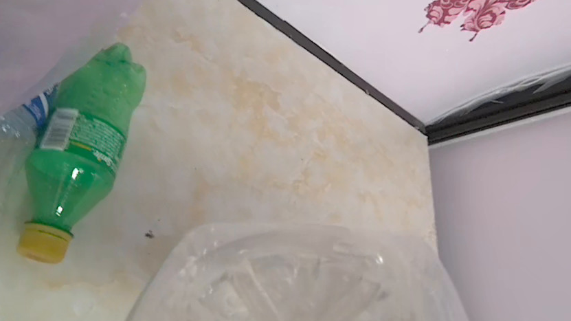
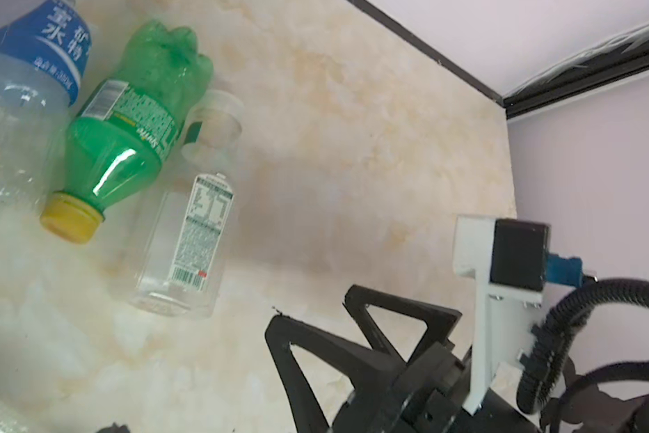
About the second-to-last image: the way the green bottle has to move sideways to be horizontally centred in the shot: right.
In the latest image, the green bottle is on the left.
